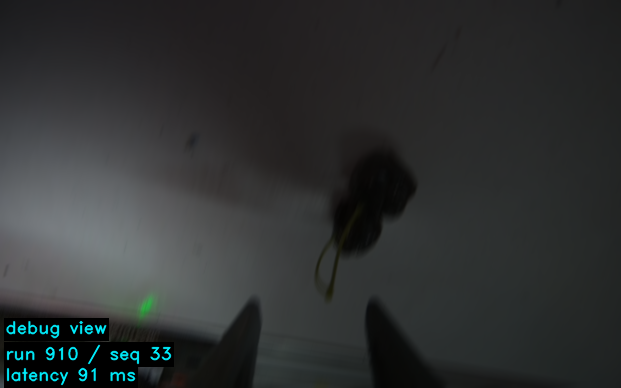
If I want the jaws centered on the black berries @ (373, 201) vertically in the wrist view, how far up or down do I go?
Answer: 36mm up
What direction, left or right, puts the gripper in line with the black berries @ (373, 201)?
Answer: Right
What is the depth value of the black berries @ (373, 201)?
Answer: 106mm
